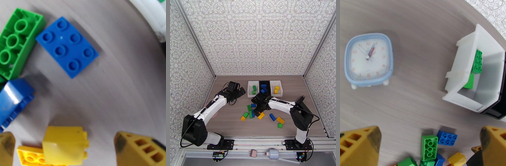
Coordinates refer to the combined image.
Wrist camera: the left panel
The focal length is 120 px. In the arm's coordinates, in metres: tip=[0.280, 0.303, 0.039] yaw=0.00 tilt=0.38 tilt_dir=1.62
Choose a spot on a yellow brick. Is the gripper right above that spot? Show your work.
Yellow brick: pixel (62, 148)
Where the gripper would land: (68, 139)
Error right in the picture ≈ -0.006 m
Error up in the picture ≈ -0.010 m
Picture right, in the arm's axes = (cos(yaw), sin(yaw)) = (cos(0.00), sin(0.00)) = (1.000, 0.000)
Picture up, in the arm's axes = (-sin(yaw), cos(yaw)) = (0.000, 1.000)
Move = error right × picture right + error up × picture up = -0.006 × (1.000, 0.000) + (-0.010) × (0.000, 1.000) = (-0.006, -0.010) m
Goal = tip + move = (0.280, 0.303) + (-0.006, -0.010) = (0.274, 0.293) m
Length of the move = √((-0.006)² + (-0.010)²) = 0.012 m
Lined up (within 0.02 m)? 0.012 < 0.02, so yes
